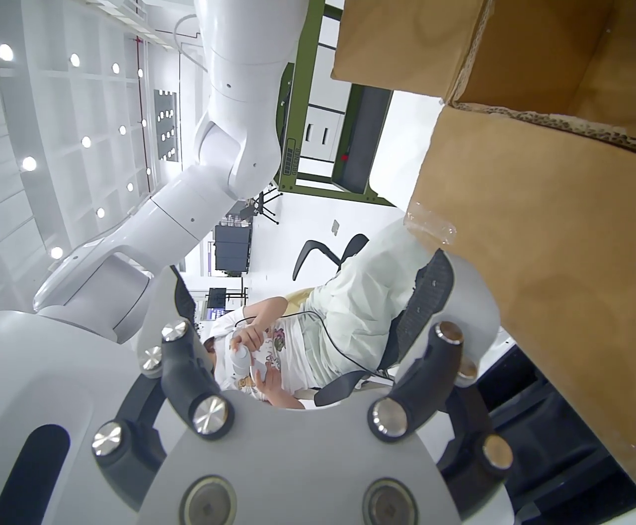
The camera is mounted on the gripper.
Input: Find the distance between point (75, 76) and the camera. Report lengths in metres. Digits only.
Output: 3.867
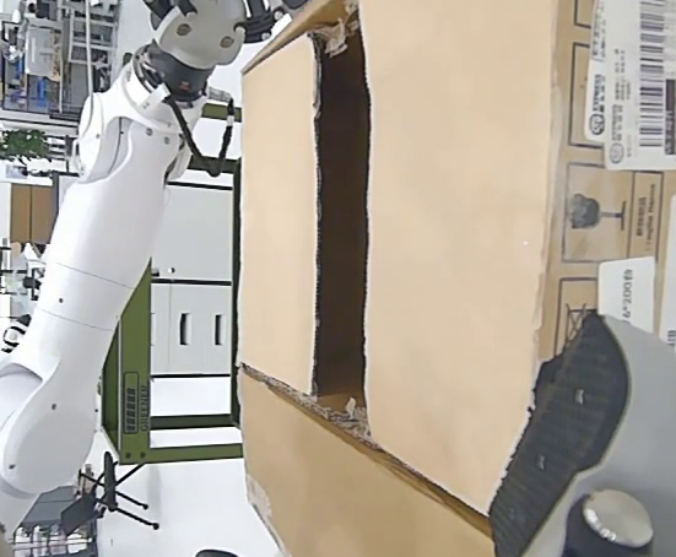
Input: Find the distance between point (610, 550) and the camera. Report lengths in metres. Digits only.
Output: 0.071
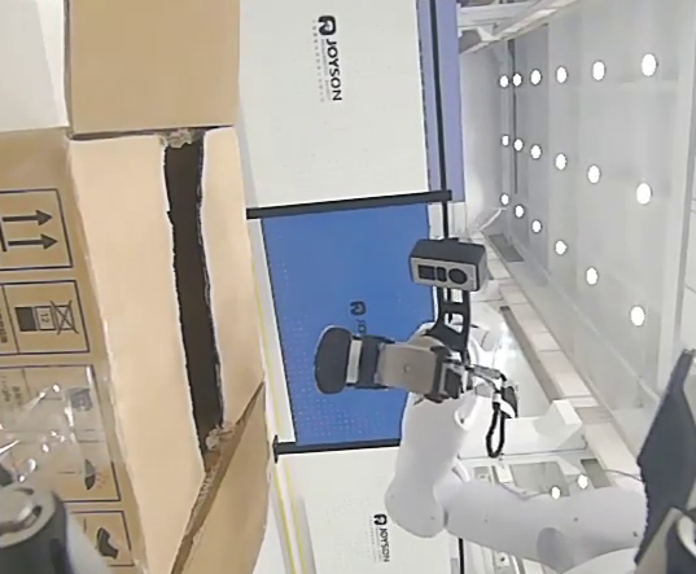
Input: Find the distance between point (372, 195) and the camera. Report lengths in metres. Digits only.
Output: 3.134
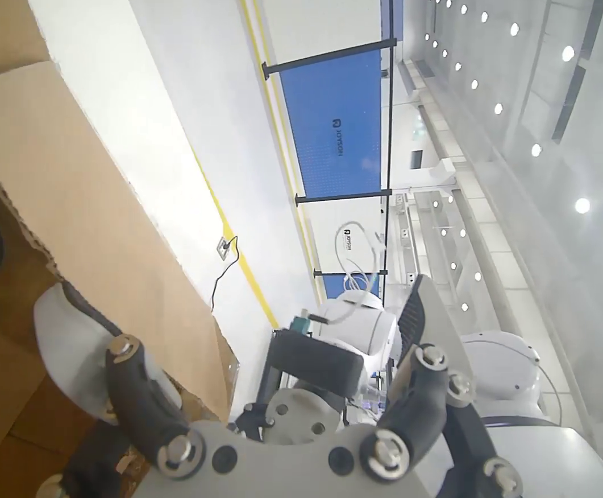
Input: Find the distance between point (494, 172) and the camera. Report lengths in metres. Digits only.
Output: 6.295
